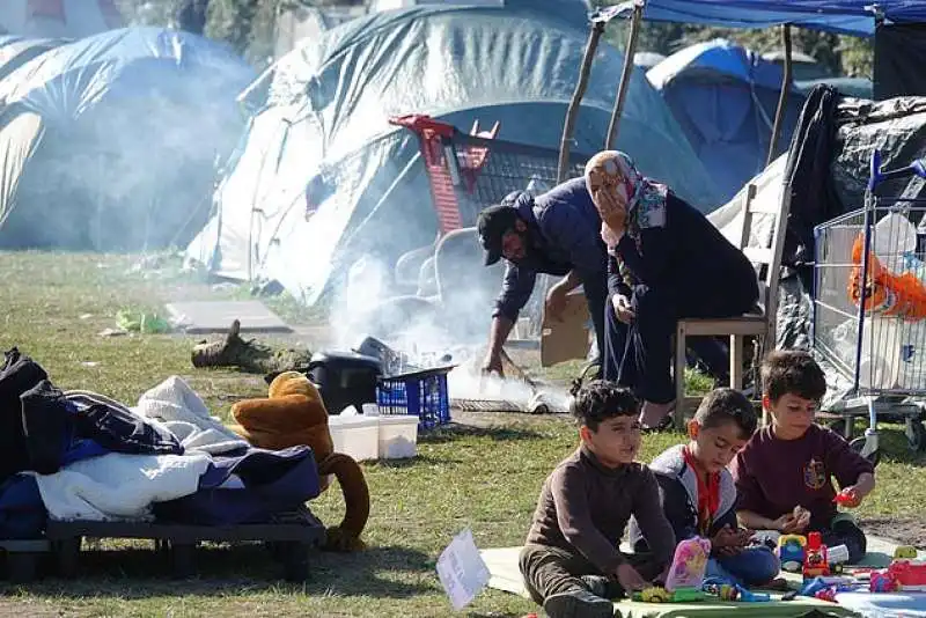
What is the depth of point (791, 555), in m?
11.550
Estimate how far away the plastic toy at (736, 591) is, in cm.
1058.2
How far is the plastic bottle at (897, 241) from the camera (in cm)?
1682.3
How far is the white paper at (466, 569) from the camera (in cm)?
1032.6
